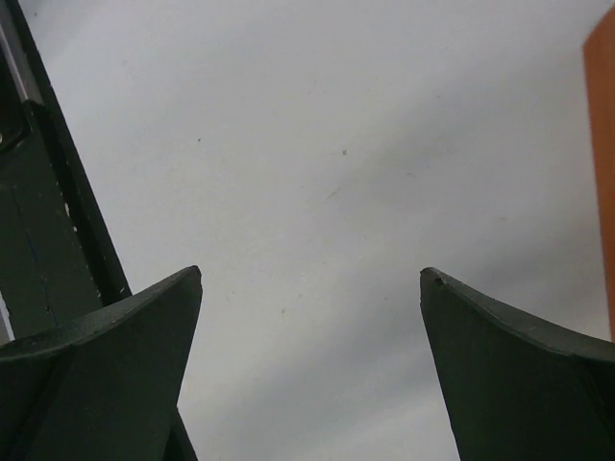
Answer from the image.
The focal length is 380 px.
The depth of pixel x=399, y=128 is thirty-one centimetres.
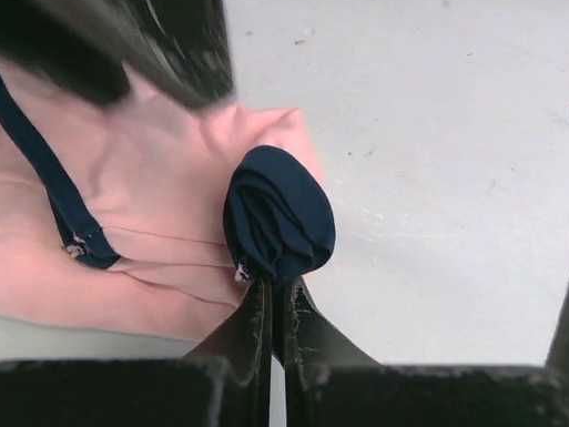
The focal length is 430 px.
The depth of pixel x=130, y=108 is fifteen centimetres.
